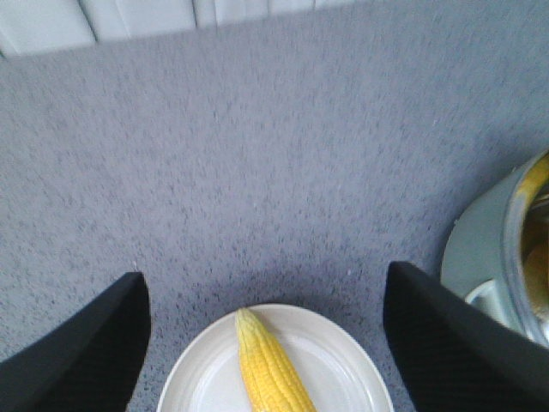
Exercise: find the lateral displacement from the fingertips to the corn at (275, 390). Give it in centimetres.
1.2 cm to the right.
Exercise: find the lateral displacement from the fingertips to the white plate at (340, 375).
A. 7.0 cm to the left B. 7.0 cm to the right
B. 7.0 cm to the right
Find the distance between the corn at (275, 390) and the camera.
A. 68.6 cm B. 17.0 cm C. 34.2 cm D. 8.5 cm
C. 34.2 cm
tcp to the white plate at (340, 375) along the approach axis, how far
A. 11.6 cm B. 7.2 cm C. 18.8 cm
C. 18.8 cm
